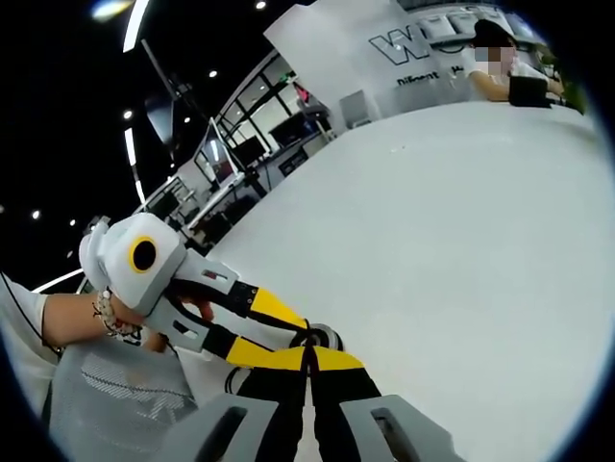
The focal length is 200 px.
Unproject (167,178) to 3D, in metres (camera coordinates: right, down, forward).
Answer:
(-3.794, -1.843, 4.257)

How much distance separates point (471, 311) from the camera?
0.349ft

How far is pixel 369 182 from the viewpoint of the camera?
34.7 cm

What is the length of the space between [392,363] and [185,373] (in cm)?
26.8

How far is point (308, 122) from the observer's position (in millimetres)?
2305

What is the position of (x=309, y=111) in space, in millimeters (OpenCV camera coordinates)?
(7, -1692, 2122)

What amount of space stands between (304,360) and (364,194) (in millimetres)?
288

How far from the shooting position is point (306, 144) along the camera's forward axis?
7.354 ft

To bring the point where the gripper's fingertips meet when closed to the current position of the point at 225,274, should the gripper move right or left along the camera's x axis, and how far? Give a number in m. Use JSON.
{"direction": "left", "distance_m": 0.076}

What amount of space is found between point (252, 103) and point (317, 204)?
4.215 m

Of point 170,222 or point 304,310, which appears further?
point 170,222

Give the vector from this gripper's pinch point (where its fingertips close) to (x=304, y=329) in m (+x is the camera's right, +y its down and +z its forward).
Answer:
(-0.008, 0.002, 0.022)

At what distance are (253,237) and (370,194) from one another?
27.0 cm

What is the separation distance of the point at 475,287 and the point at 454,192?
14.7 centimetres

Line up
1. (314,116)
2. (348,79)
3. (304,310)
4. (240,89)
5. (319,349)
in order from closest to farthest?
1. (319,349)
2. (304,310)
3. (348,79)
4. (314,116)
5. (240,89)

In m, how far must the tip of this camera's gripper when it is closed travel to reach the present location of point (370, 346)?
0.045

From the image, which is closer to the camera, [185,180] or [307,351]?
[307,351]

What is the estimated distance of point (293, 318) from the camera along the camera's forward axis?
14.9 cm

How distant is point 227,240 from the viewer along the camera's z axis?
0.559 m

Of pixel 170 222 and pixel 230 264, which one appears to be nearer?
pixel 230 264

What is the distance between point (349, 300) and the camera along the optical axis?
181 mm

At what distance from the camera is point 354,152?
0.563m

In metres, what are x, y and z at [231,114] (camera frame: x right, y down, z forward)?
(-1.763, -3.003, 3.620)

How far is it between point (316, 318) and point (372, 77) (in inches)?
100.07

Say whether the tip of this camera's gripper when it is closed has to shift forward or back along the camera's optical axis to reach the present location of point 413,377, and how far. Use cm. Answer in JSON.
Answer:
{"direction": "back", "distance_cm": 2.6}

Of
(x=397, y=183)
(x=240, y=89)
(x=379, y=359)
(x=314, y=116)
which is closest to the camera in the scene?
(x=379, y=359)

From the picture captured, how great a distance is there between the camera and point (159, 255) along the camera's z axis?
12.5 centimetres
